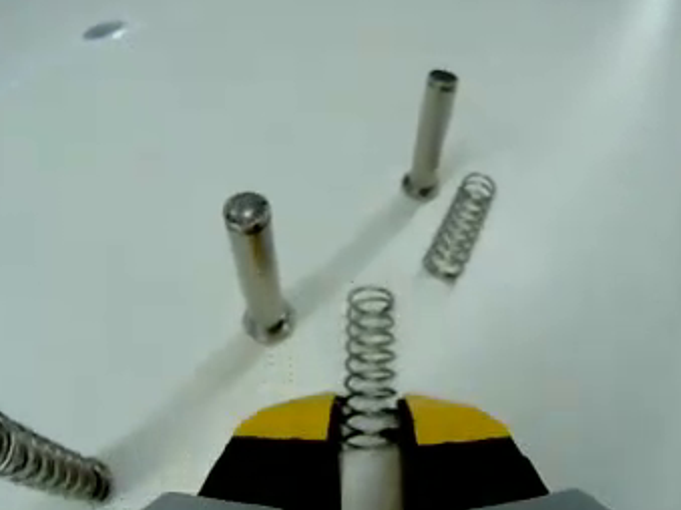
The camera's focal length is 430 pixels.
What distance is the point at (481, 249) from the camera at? 166 millimetres
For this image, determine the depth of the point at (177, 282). 151 millimetres
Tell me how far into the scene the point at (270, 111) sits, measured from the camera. 218 millimetres
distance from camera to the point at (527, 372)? 134 millimetres
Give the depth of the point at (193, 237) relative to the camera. 164 millimetres
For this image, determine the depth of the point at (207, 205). 175 millimetres
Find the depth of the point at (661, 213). 182 millimetres
